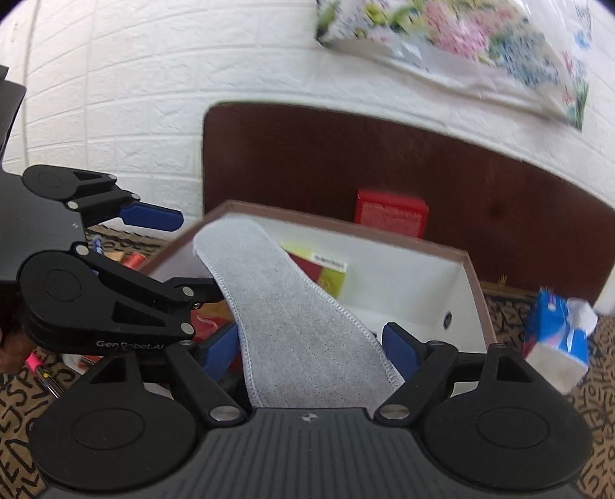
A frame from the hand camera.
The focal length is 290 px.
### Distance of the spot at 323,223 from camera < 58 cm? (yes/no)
Yes

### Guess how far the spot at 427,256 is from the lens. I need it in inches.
About 10.8 in from the camera.

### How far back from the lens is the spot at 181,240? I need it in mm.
Approximately 246 mm.

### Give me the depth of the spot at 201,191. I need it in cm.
Its depth is about 41.9 cm.

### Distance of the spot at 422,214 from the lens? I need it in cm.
It's roughly 33.6 cm from the lens.

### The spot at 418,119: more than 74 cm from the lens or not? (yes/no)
No

